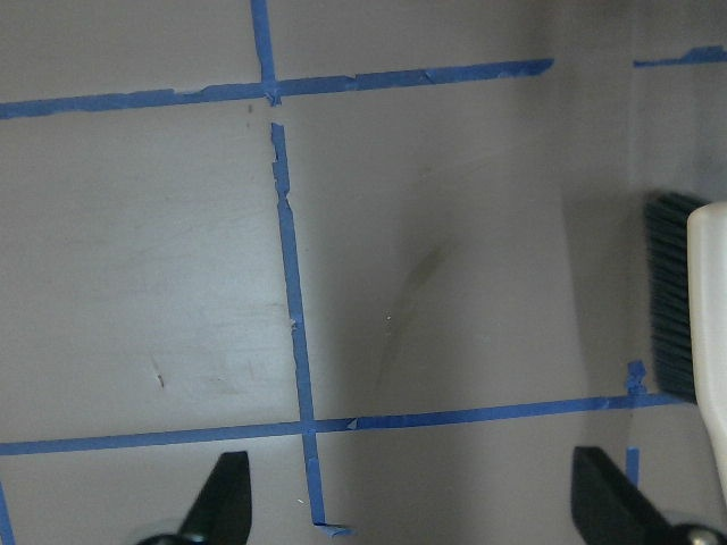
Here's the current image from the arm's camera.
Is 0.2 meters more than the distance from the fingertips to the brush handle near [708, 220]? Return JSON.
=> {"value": false}
